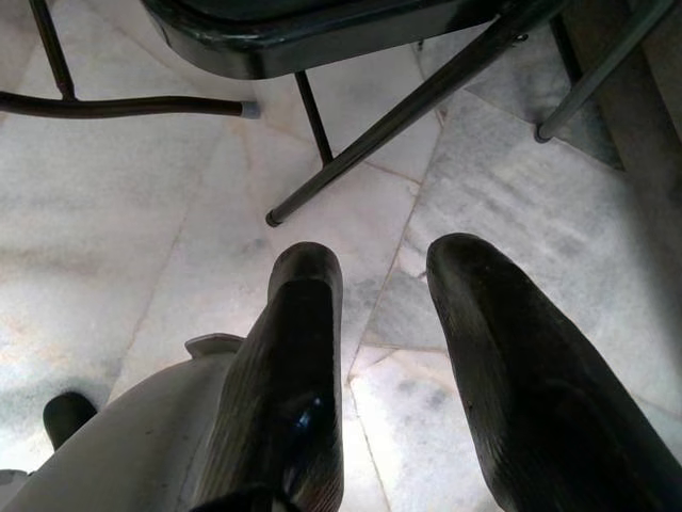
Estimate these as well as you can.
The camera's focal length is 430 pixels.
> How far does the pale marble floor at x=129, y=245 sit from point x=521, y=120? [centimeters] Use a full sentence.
The pale marble floor at x=129, y=245 lies at a distance from point x=521, y=120 of about 62.8 cm.
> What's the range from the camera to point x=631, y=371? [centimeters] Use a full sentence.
In this image, the depth of point x=631, y=371 is roughly 65.8 cm.
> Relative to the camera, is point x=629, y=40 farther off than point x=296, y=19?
yes
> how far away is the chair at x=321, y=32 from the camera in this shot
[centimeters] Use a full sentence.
In camera coordinates, the chair at x=321, y=32 has a depth of 23.7 cm.
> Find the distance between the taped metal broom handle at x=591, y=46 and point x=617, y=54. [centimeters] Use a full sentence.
I don't see the taped metal broom handle anywhere in the frame.
